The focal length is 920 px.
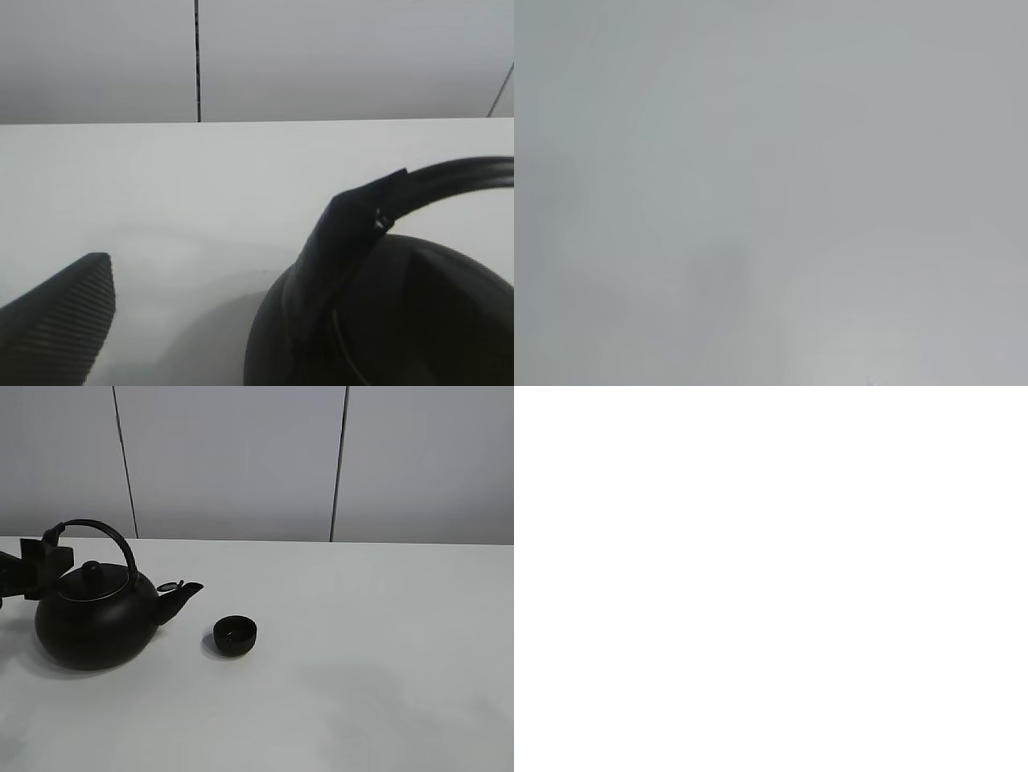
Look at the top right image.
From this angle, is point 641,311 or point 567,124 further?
point 567,124

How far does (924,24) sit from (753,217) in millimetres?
191

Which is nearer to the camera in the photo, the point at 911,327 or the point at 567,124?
the point at 911,327

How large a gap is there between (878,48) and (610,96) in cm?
16.8

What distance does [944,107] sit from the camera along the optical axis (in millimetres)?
543

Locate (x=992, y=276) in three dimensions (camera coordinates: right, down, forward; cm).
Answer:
(11.4, 4.3, 47.0)

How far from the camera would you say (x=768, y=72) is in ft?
1.820

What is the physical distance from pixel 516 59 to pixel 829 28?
0.627ft

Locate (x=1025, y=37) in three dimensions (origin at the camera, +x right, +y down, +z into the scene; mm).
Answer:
(163, -99, 584)

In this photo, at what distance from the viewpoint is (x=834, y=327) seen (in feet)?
1.469

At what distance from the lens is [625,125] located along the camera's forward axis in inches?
20.59

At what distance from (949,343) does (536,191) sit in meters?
0.228

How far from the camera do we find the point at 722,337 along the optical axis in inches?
17.41

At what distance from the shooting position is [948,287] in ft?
1.523

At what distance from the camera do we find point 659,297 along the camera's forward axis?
0.455 metres

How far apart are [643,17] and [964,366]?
295mm

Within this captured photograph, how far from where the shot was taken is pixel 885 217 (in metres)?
0.490

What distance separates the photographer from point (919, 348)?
0.442 m

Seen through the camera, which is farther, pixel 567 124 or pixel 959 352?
pixel 567 124

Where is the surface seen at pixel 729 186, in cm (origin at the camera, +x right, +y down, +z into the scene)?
(-2.2, -0.3, 49.9)

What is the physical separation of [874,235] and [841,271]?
0.029 metres
